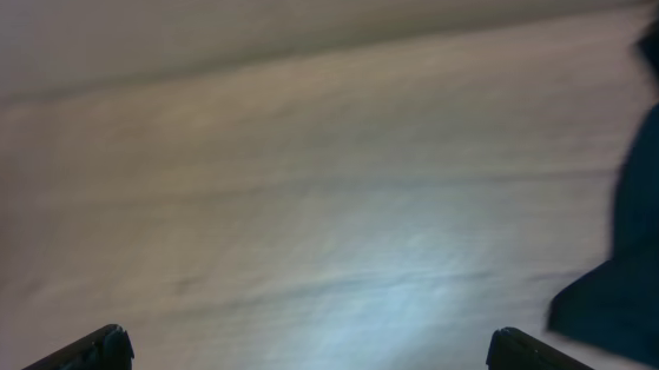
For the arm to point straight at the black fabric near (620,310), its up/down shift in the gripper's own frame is 0.111 metres down.
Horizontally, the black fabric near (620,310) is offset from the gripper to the right.
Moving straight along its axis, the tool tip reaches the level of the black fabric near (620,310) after 0.149 metres.
